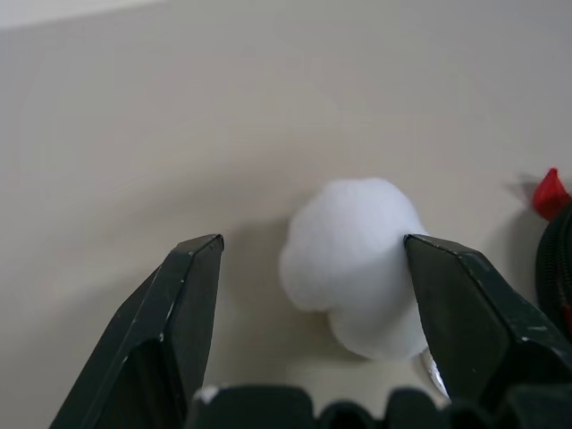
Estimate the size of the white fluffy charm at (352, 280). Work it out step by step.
Actual span ≈ 5.2 cm
Endpoints: (352, 180), (353, 351)
Span in pixels = sqrt((353 - 352)^2 + (351 - 180)^2) = 171 px
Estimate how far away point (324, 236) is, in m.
0.10
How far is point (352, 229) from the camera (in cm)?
9.8
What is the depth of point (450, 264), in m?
0.08
